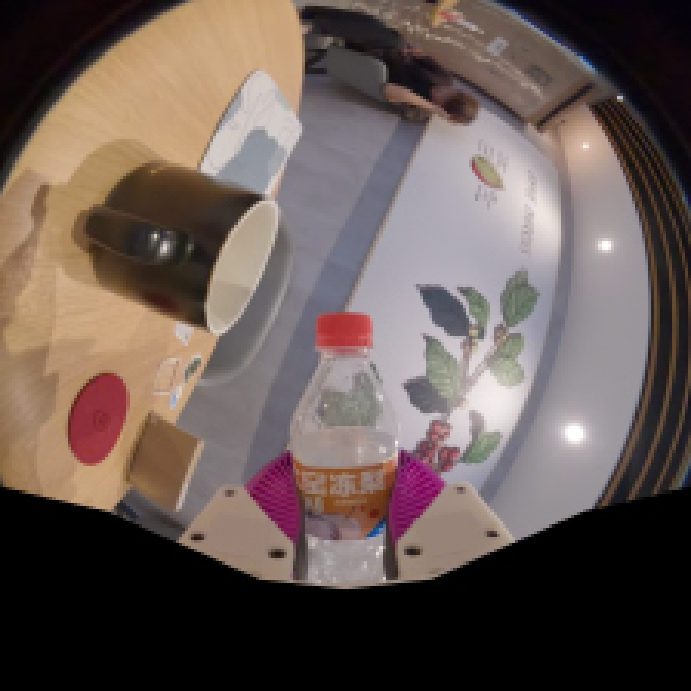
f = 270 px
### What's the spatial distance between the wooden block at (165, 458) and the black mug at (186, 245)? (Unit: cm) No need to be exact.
25

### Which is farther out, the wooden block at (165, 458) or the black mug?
wooden block

